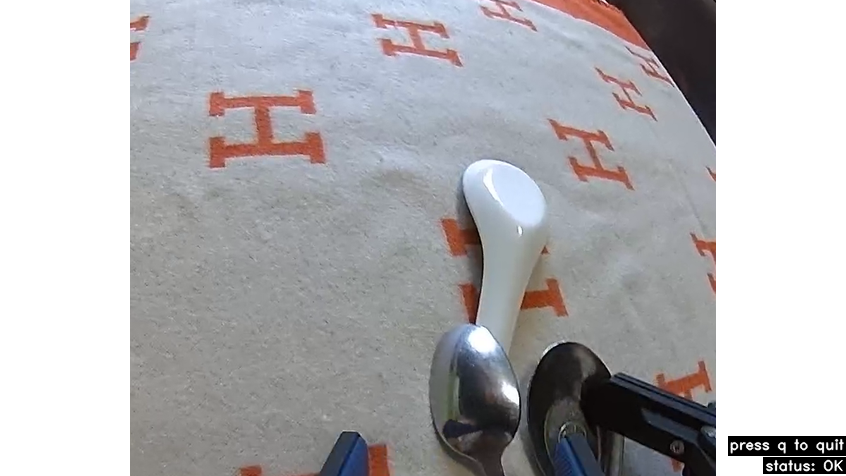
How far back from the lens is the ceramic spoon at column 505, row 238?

15.5 centimeters

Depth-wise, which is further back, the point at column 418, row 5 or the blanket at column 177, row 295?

the point at column 418, row 5

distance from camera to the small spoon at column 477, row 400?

12.5 centimeters

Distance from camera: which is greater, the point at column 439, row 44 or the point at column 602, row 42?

the point at column 602, row 42

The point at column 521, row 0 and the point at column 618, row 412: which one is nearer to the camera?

the point at column 618, row 412

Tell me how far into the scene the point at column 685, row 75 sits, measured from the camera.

71.0 centimeters

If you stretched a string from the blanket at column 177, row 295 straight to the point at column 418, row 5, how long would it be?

22.8 centimeters

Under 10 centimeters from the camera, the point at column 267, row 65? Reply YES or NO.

NO

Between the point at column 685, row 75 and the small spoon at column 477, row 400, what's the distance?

86.0 centimeters

